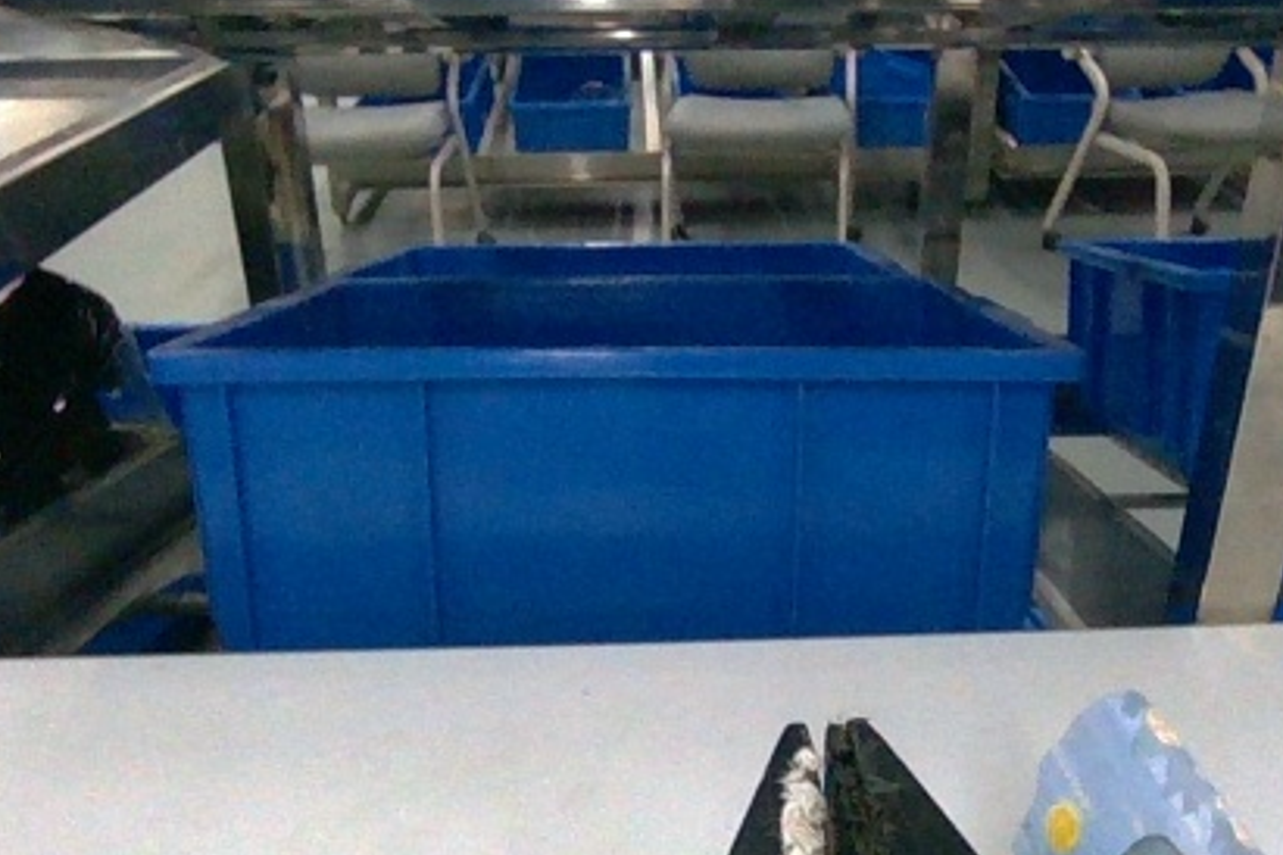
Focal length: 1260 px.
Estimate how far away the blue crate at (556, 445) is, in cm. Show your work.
Actual size: about 43.8 cm
Edge pixels: (190, 455), (1046, 434)
Size in pixels = sqrt((1046 - 190)^2 + (455 - 434)^2) = 856 px
Depth = focal length * actual size / size in pixels = 1260 * 43.8 / 856 = 64.5 cm
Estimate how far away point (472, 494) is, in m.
0.649
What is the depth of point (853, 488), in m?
0.655
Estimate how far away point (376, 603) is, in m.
0.667
